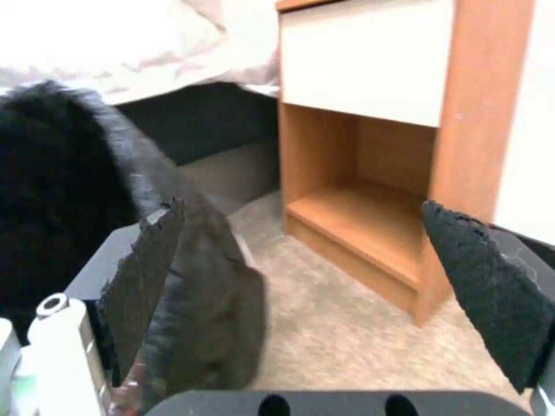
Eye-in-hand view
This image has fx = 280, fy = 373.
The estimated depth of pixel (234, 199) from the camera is 90.1 centimeters.
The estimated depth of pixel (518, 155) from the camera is 61.4 centimeters.
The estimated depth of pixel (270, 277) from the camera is 65.8 centimeters.
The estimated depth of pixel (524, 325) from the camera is 7.5 centimeters.
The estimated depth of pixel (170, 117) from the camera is 61.8 centimeters.
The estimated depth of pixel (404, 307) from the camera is 55.6 centimeters.
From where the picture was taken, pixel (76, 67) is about 46.4 centimeters away.
